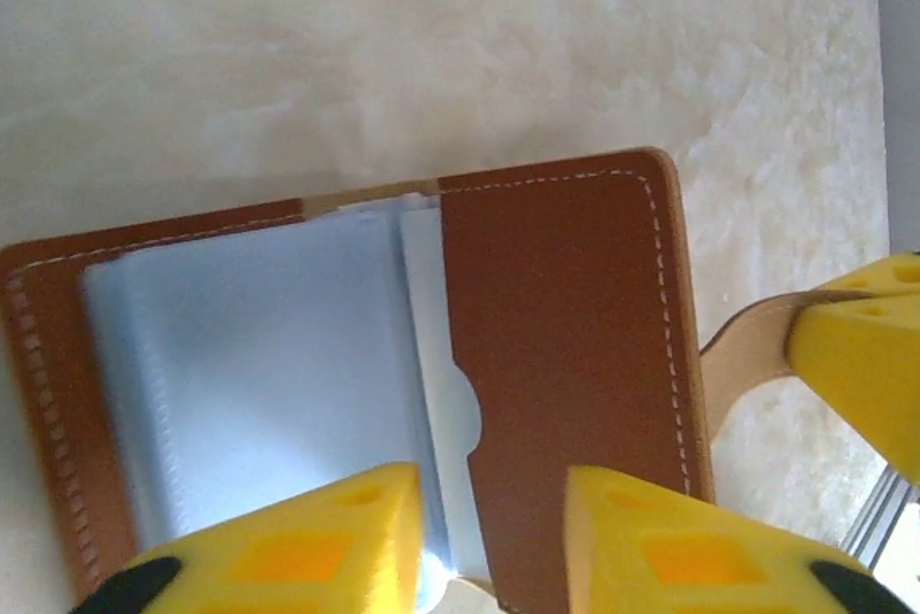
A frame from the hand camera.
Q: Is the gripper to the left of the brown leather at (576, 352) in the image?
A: yes
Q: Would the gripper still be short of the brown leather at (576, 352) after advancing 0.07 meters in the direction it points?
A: no
